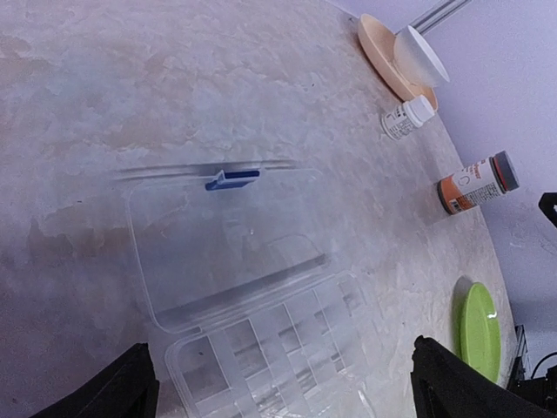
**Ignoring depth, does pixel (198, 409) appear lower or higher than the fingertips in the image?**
Lower.

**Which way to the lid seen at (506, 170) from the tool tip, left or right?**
right

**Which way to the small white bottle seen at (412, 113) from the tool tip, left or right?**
right

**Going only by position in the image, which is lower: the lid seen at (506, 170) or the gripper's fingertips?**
The gripper's fingertips.

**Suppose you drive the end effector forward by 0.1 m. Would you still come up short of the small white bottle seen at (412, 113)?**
Yes.

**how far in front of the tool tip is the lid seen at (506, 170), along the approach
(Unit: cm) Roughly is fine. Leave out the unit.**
23

